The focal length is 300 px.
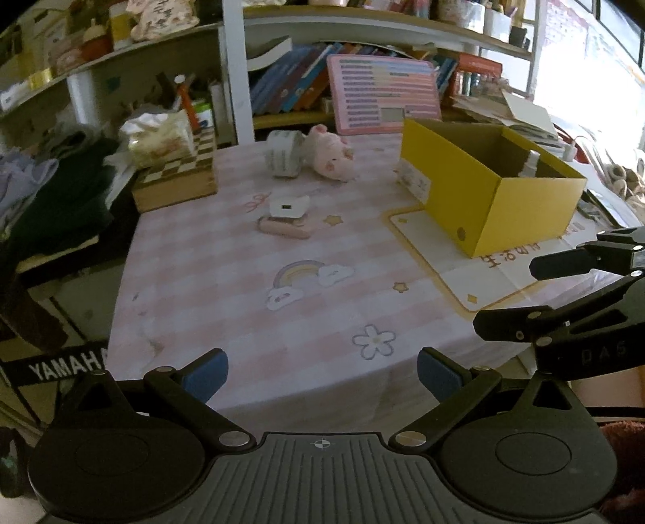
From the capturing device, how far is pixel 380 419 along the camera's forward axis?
303 millimetres

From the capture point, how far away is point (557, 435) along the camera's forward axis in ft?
0.16

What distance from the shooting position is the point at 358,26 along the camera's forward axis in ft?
2.21

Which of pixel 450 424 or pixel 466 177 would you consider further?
pixel 466 177

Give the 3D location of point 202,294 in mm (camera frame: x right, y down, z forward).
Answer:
(-134, 18, 314)

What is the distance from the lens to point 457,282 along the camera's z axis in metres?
0.33

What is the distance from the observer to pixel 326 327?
28.6 cm

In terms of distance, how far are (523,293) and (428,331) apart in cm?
15.1

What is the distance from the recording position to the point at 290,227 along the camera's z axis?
374 mm

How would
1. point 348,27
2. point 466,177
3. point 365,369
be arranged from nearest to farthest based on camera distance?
1. point 365,369
2. point 466,177
3. point 348,27

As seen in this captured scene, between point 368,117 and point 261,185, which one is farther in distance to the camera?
point 368,117

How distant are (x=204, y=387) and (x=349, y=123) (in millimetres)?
700

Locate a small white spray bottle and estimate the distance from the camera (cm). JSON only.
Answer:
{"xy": [531, 163], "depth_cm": 36.3}

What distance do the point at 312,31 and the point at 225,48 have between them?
0.36m

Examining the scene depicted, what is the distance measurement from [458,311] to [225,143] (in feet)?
2.21

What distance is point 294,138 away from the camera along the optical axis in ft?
1.48

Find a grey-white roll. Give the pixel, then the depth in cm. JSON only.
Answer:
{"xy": [284, 155], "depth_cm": 44.8}

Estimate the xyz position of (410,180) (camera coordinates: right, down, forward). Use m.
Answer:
(0.139, -0.157, 0.455)

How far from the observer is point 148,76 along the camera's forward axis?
2.080 feet
